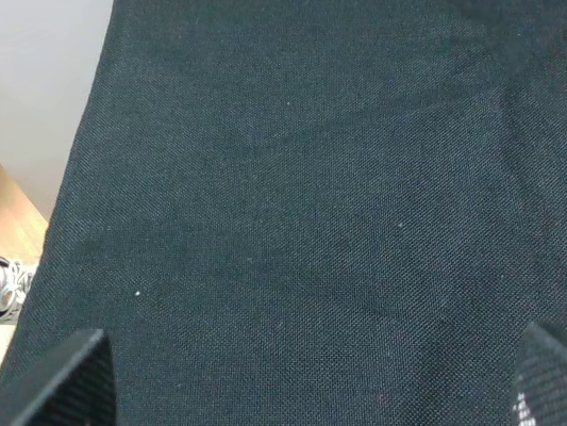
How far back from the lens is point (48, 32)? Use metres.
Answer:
About 0.918 m
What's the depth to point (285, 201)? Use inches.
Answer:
About 16.7 in
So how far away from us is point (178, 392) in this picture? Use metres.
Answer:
About 0.363 m
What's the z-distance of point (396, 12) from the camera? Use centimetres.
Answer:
About 51.0 cm
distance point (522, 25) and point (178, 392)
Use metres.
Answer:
About 0.364 m
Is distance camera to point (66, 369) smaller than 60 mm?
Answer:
No
